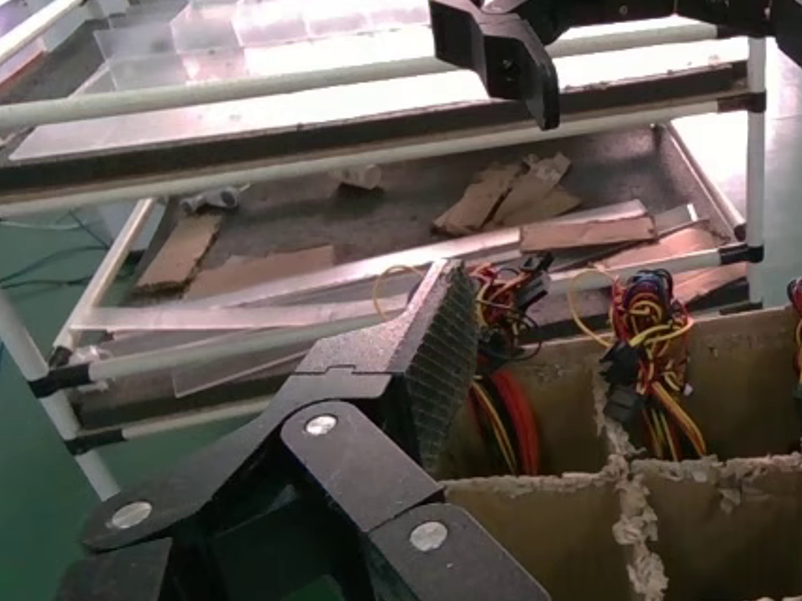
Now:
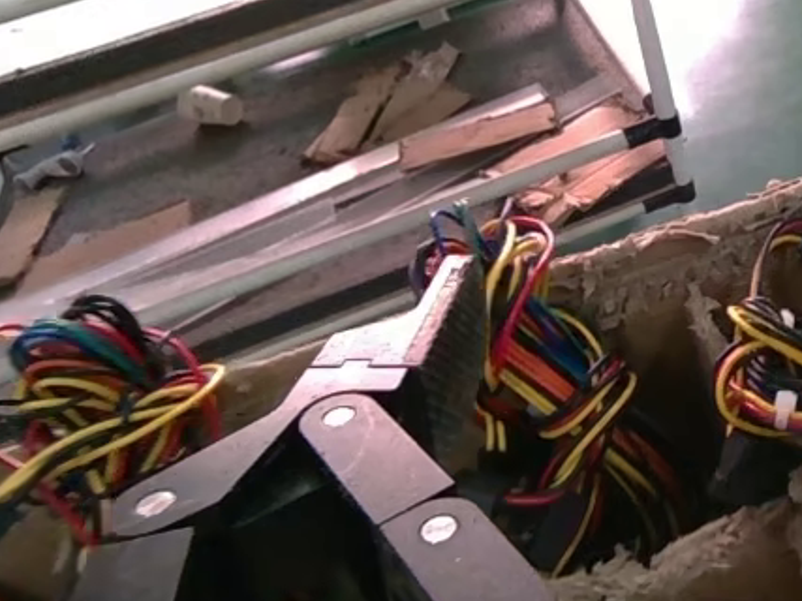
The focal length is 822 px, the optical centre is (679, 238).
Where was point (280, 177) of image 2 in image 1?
[412, 239]
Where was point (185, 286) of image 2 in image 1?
[333, 314]
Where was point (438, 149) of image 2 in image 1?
[553, 239]
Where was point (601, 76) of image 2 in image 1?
[692, 203]
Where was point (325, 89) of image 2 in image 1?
[451, 173]
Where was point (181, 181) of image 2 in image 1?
[323, 227]
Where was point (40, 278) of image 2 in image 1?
[204, 287]
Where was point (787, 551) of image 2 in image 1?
out of view
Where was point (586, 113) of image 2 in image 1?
[679, 231]
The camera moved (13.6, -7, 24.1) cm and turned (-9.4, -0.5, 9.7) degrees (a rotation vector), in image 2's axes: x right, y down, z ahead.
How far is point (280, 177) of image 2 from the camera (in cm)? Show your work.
In image 1: (412, 239)
Lens distortion: small
Corrected for the turn = (412, 239) rotated by (9.4, 0.5, -9.7) degrees = (410, 149)
Disparity in x = 410 - 280 = 130 px
Pixels from centre = 410 - 679 = -269 px
Depth = (focal length * move right - pixels from centre * move ahead) / disparity = (822 * 13.6 - (-269) * 24.1) / 130 = (11179.2 - (-6482.9)) / 130 = 17662.1 / 130 = 135.9 cm
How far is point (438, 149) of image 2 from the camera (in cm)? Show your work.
In image 1: (553, 239)
Lens distortion: small
Corrected for the turn = (553, 239) rotated by (9.4, 0.5, -9.7) degrees = (549, 125)
Disparity in x = 549 - 438 = 111 px
Pixels from centre = 549 - 679 = -130 px
Depth = (focal length * move right - pixels from centre * move ahead) / disparity = (822 * 13.6 - (-130) * 24.1) / 111 = (11179.2 - (-3133)) / 111 = 14312.2 / 111 = 128.9 cm
